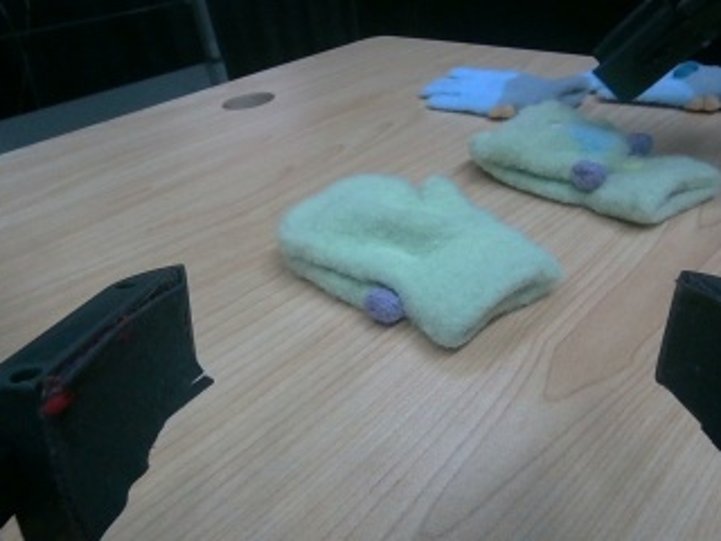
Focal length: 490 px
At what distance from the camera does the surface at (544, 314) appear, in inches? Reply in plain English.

The range from the camera to the surface at (544, 314) is 7.2 in.

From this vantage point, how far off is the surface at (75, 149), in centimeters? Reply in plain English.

The camera is separated from the surface at (75, 149) by 41.5 cm.

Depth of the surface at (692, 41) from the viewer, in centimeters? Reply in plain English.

The distance between the lens and the surface at (692, 41) is 20.8 cm.

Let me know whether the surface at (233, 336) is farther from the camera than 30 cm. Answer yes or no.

no

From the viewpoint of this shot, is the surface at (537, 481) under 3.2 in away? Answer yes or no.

no

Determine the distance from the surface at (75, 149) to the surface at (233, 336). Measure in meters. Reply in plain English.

distance from the surface at (75, 149) to the surface at (233, 336) is roughly 0.314 m

